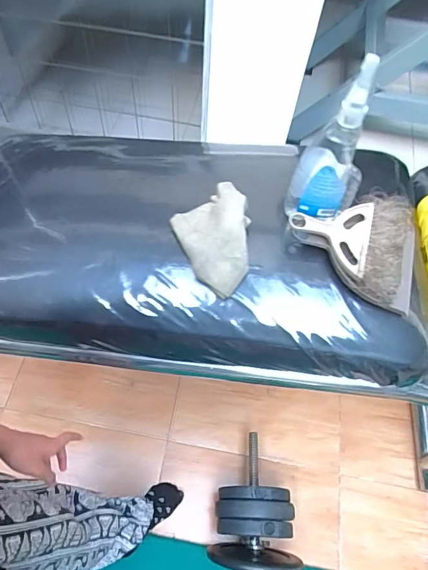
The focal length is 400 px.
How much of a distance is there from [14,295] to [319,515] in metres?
0.955

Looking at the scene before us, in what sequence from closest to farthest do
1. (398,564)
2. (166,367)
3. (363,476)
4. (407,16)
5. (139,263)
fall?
(166,367) → (139,263) → (398,564) → (363,476) → (407,16)

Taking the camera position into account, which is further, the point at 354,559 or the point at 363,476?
the point at 363,476

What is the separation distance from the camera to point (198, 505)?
1050 mm

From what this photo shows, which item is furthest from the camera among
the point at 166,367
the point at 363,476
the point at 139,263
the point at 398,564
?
the point at 363,476

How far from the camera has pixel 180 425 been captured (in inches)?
45.56

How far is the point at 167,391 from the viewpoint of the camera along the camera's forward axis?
1.200 metres

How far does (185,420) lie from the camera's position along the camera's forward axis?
1.164 metres

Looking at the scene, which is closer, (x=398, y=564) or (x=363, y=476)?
(x=398, y=564)

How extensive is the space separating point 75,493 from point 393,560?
82.6 centimetres

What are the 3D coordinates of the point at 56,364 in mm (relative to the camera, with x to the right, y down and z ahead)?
(-491, 250, 1207)

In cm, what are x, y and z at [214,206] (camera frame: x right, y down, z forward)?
(-0.1, -12.1, 65.7)

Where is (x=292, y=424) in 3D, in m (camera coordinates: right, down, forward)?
(0.230, 0.419, 1.188)

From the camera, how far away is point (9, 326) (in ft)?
2.183

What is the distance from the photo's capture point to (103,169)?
842mm

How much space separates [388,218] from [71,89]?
141.4cm

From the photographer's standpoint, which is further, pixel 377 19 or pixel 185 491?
pixel 377 19

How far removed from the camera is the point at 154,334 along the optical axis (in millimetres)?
636

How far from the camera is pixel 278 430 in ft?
3.848

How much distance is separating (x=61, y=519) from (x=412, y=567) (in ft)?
3.000

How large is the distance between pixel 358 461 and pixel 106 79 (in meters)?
1.515

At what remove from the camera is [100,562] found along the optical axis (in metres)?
0.789

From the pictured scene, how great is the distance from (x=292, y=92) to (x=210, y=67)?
0.263m
